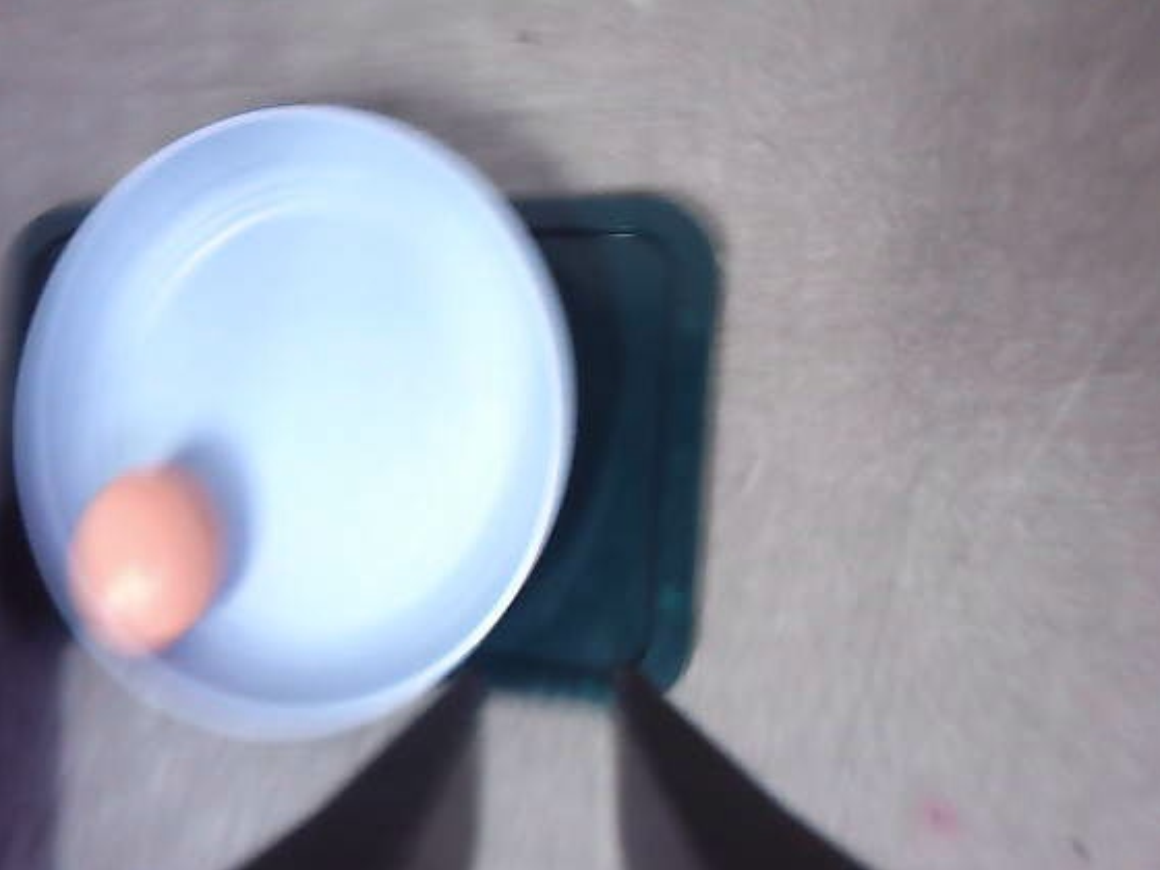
Is the egg wider than 9 cm in width? (yes/no) no
the move from the egg at (x=146, y=547) to the black tray at (x=605, y=599) in camera left/right, up/down, forward/back? Report lengths in centimeters. 14.5 cm right, then 1.6 cm down, then 0.1 cm back
